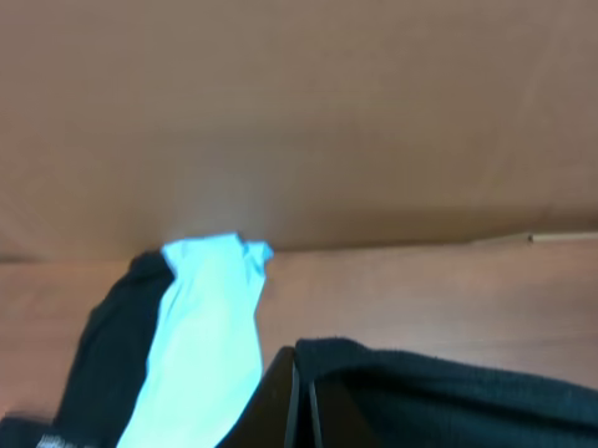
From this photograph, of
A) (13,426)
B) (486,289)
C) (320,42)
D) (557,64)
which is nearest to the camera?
(320,42)

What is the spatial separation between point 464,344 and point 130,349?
457 mm

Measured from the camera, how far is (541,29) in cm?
37.0

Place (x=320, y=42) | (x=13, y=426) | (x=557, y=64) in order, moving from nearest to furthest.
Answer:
(x=320, y=42) → (x=557, y=64) → (x=13, y=426)

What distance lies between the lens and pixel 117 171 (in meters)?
0.498

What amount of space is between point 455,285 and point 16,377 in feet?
2.100

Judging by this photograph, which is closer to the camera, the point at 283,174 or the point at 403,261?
the point at 283,174

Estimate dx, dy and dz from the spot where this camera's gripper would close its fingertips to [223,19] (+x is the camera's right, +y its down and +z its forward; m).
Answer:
(-0.066, -0.212, 0.256)

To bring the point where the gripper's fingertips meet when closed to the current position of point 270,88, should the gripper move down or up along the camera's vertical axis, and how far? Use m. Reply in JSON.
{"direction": "up", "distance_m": 0.171}

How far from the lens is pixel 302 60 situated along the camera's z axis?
386 mm

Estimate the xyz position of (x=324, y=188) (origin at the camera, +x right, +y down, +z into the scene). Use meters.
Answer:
(0.034, -0.047, 0.540)

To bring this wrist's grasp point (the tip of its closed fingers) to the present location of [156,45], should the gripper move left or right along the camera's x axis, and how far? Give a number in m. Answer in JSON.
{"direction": "left", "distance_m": 0.130}

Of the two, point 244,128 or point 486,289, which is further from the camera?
point 486,289

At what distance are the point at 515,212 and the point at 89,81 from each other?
0.587 meters

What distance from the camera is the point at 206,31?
0.360m

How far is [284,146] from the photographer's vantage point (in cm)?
47.6

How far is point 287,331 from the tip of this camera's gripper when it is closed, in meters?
0.502

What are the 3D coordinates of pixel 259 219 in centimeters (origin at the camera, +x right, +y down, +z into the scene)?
(-5.7, -0.6, 59.4)

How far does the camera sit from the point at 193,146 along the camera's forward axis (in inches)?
18.55

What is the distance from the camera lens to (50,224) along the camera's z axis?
58.1 cm

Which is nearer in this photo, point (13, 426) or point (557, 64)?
point (557, 64)

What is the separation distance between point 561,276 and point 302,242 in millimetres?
401

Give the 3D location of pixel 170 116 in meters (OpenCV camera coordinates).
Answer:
(-0.137, -0.115, 0.434)

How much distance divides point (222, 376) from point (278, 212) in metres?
0.234

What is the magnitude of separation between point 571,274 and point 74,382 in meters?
0.734

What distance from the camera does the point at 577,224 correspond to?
0.649 meters

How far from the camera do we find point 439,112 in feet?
1.455
